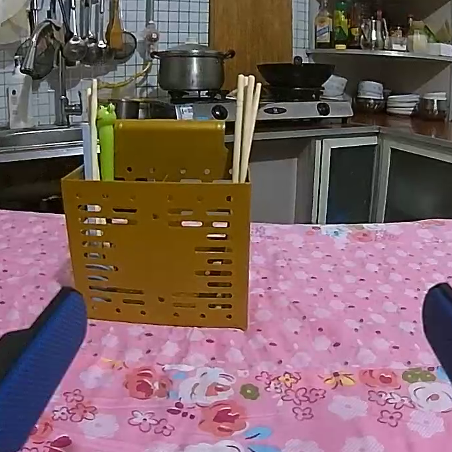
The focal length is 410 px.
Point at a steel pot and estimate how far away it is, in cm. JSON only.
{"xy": [186, 68], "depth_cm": 137.9}
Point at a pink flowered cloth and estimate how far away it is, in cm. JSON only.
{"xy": [308, 451], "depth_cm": 20.2}
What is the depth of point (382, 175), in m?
1.56
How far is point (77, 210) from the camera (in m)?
0.30
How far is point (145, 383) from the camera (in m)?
0.26
